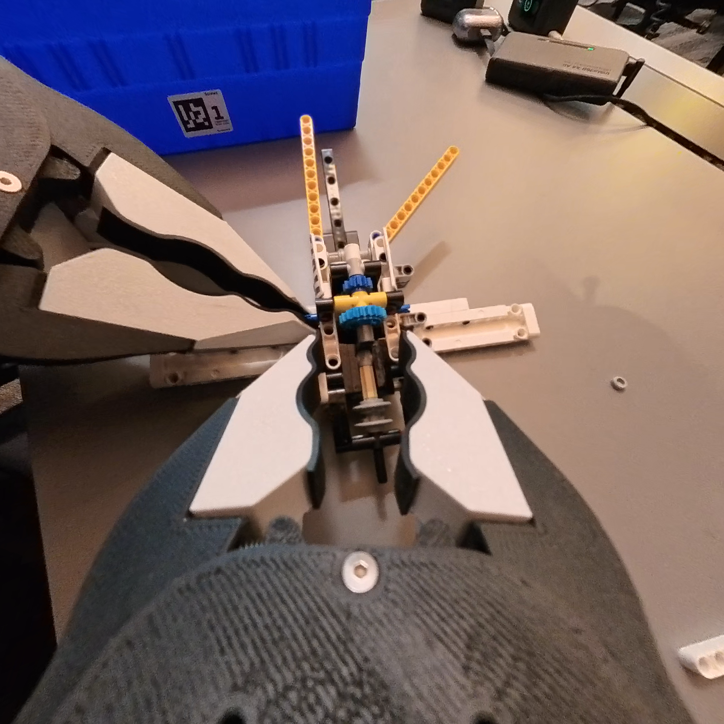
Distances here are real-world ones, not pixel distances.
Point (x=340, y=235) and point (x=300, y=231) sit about 0.077 m from each other.
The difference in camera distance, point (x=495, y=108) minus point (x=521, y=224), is 0.074 m.
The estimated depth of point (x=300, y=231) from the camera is 0.236 m.
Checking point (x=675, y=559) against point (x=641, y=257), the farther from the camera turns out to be point (x=641, y=257).
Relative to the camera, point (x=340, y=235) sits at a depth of 0.174 m.
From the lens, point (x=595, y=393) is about 0.186 m away.
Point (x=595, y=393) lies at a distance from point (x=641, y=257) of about 0.135 m.
